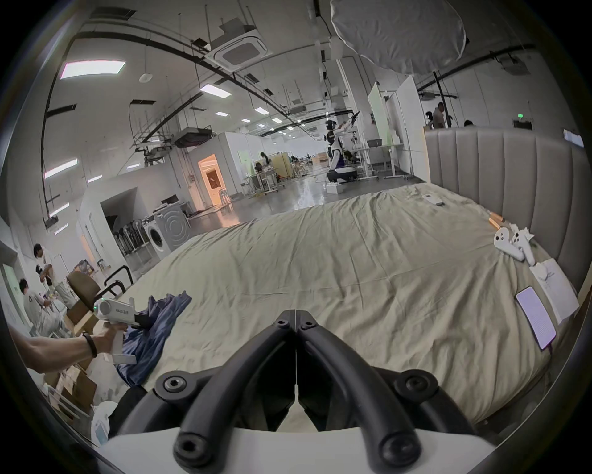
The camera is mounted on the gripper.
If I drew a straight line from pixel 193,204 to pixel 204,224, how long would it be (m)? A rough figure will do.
3.3 m
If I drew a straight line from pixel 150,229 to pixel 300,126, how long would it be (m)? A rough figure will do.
6.8 m
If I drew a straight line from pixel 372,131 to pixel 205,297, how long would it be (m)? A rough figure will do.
6.1 m
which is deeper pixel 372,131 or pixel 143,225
pixel 372,131
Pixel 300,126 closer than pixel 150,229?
no
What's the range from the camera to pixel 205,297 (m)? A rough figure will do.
0.5 m
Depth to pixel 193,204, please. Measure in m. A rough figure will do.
6.8 m
